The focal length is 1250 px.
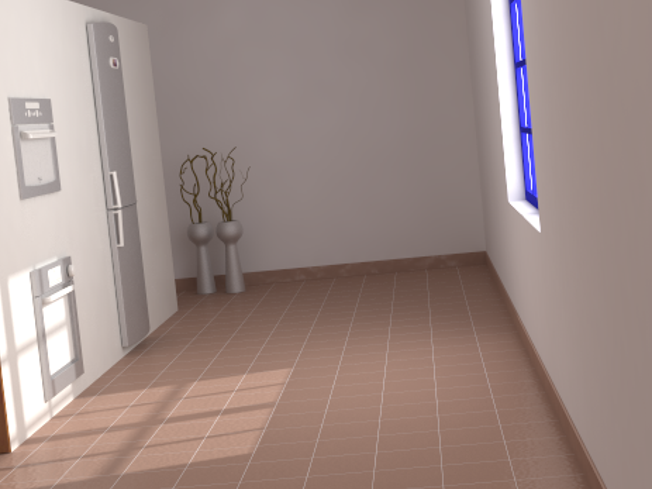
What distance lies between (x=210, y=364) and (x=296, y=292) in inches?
98.3

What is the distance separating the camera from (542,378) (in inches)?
212

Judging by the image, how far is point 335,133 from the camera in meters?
9.69

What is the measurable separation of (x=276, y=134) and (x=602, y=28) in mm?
6901

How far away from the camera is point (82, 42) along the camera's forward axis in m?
6.91

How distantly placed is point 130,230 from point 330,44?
9.61ft

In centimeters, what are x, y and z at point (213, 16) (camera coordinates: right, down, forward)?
(-87, -177, 966)

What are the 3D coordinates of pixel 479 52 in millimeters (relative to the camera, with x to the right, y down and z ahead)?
(1003, -1251, 8093)

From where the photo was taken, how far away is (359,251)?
9777 mm

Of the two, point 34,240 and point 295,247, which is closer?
point 34,240

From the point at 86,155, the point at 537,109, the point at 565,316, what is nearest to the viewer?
the point at 565,316

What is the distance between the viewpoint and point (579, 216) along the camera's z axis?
3.67 metres

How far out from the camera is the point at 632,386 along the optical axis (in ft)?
9.70

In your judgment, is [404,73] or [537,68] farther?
[404,73]

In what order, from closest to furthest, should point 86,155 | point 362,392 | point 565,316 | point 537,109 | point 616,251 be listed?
point 616,251 < point 565,316 < point 537,109 < point 362,392 < point 86,155

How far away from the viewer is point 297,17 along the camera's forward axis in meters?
9.61

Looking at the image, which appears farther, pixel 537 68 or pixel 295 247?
pixel 295 247

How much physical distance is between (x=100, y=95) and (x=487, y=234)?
3.34 metres

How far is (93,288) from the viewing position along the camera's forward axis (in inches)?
264

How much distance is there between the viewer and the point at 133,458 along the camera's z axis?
4.93 meters

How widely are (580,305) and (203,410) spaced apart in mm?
2299

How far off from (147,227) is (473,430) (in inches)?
150

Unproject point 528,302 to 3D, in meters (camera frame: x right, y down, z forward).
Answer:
(0.96, 0.27, 5.91)
